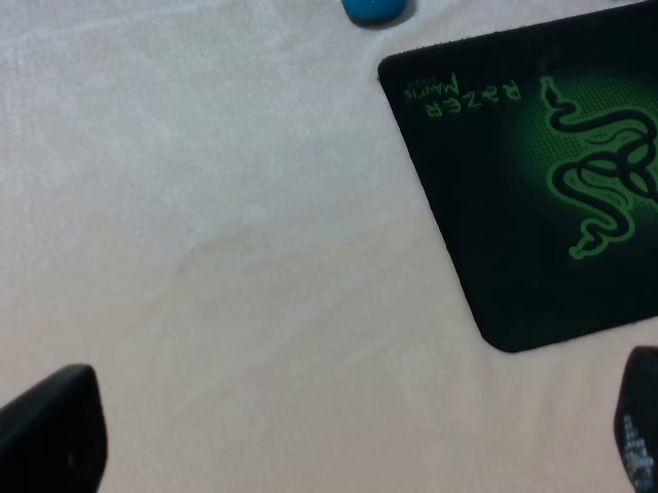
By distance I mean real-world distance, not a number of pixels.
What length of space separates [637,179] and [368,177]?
178mm

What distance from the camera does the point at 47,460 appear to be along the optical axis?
10.0 centimetres

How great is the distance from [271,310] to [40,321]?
137mm

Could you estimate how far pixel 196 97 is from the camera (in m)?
0.46

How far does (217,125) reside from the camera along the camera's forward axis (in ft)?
1.48

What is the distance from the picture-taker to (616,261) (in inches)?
15.20

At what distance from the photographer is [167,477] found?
330mm

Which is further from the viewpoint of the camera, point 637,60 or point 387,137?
point 637,60

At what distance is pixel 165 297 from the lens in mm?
382

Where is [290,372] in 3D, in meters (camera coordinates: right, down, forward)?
(-0.025, 0.070, 0.357)

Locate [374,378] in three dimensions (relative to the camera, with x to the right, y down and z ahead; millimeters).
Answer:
(23, 73, 354)

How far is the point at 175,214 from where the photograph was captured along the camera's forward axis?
41.2cm

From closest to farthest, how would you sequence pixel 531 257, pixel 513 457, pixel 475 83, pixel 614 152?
pixel 513 457 → pixel 531 257 → pixel 614 152 → pixel 475 83

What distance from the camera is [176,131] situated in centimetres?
44.7

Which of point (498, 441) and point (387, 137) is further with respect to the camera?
point (387, 137)

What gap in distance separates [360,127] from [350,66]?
6.1cm

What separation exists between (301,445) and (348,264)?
11.3cm

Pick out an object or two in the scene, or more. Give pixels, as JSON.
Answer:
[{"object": "mouse", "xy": [374, 9]}]
